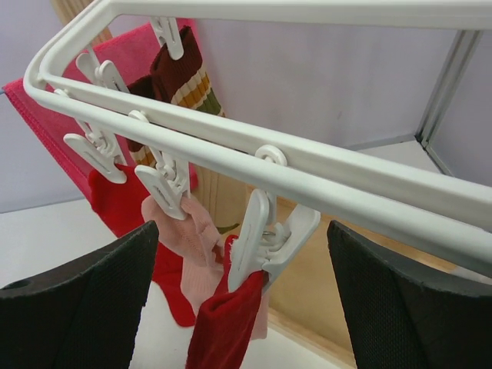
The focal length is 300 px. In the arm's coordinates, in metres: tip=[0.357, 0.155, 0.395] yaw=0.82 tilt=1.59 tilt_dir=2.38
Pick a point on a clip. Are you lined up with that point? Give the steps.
Clip: at (166, 182)
Spot straight below the gripper: (243, 235)
Gap right in the picture ≈ -0.047 m
Gap up in the picture ≈ 0.040 m
Picture right, in the arm's axes = (cos(yaw), sin(yaw)) = (cos(0.82), sin(0.82)) = (0.682, 0.731)
Picture up, in the arm's axes = (-sin(yaw), cos(yaw)) = (-0.731, 0.682)
Move = gap right × picture right + gap up × picture up = -0.047 × (0.682, 0.731) + 0.040 × (-0.731, 0.682) = (-0.061, -0.007) m
New position = tip + move = (0.357, 0.155) + (-0.061, -0.007) = (0.296, 0.148) m
Distance to move = √((-0.061)² + (-0.007)²) = 0.061 m
Lined up (within 0.02 m)? 0.061 ≥ 0.02, so no
